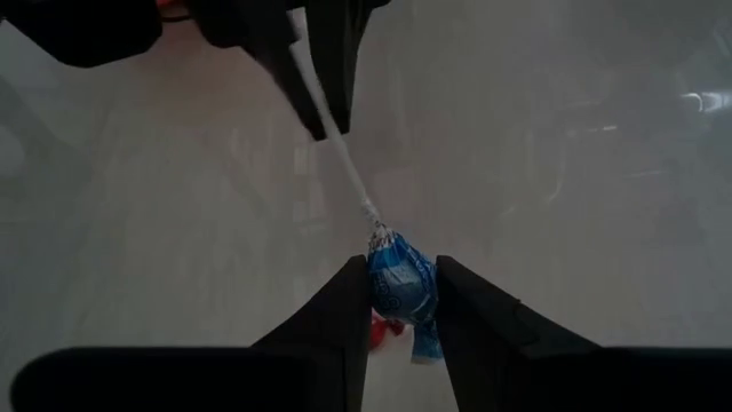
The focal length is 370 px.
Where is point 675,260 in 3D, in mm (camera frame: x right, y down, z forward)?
(162, 27, 195)

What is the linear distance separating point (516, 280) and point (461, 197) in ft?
0.19

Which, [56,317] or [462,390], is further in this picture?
[56,317]

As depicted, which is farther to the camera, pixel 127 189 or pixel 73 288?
pixel 127 189

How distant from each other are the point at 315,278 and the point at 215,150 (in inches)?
4.75

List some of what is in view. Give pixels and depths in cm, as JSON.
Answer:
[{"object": "blue-wrapped lollipop", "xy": [402, 284], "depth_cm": 8.3}]

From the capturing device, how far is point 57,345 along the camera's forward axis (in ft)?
0.68

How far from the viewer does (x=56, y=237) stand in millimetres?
240

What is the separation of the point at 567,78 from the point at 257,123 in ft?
0.72

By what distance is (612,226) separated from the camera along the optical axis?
20.7 centimetres

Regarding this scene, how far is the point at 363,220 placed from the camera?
0.22 meters

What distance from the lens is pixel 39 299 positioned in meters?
0.22

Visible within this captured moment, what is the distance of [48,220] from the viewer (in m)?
0.25

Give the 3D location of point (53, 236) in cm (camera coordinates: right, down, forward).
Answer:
(-20.6, 1.8, 24.1)

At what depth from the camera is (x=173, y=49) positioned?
0.31 metres

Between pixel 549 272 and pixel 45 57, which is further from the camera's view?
pixel 45 57

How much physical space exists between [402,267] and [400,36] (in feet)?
0.84

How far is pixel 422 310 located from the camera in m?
0.09
